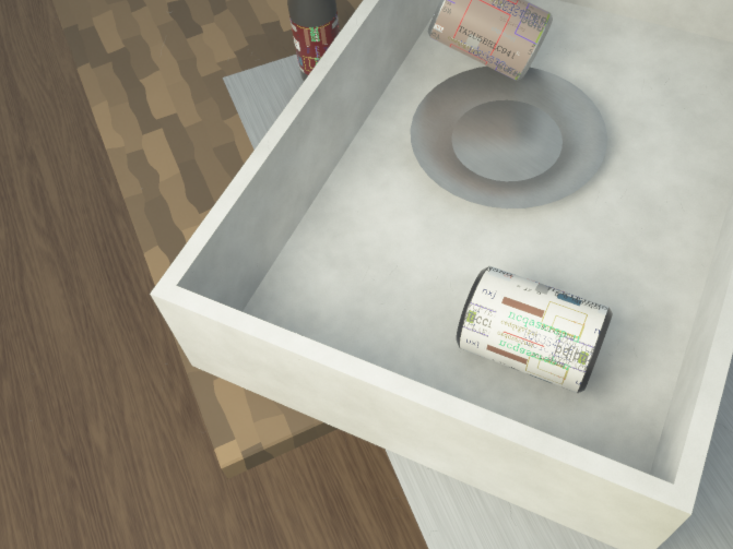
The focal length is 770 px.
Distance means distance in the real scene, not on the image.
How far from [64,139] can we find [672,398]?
1943 mm

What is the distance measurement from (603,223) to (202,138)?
42.6 cm

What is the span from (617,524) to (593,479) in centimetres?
6.8

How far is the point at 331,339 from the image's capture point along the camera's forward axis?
2.220ft

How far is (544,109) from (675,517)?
465 mm

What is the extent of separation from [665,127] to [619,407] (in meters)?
0.325

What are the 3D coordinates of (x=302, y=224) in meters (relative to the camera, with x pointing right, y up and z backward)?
(-0.063, 0.049, -0.750)

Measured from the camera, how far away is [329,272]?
71.6cm

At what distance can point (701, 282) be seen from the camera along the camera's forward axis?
682mm

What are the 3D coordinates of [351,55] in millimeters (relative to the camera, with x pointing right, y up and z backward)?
(-14, 209, -730)

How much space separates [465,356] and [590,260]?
154 millimetres

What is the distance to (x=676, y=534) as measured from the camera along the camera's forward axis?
1.862ft

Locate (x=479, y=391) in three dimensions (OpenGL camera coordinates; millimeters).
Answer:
(95, -98, -640)

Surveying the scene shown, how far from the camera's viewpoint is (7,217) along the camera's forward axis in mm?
2012

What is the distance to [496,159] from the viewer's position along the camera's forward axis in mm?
772

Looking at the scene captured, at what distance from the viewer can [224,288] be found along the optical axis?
65.2 cm

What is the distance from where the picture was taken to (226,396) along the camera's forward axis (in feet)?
2.157

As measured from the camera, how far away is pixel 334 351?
1.765 feet
